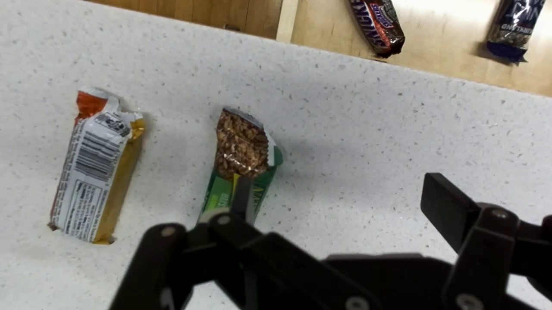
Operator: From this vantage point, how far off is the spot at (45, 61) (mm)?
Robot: 220 millimetres
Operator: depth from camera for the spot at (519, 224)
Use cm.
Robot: 11.0 centimetres
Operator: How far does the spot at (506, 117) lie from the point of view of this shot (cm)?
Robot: 20.9 centimetres
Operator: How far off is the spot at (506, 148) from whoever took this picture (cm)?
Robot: 21.6 centimetres
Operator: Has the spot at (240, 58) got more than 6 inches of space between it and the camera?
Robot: Yes
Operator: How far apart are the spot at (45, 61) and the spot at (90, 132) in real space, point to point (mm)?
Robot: 64 millimetres
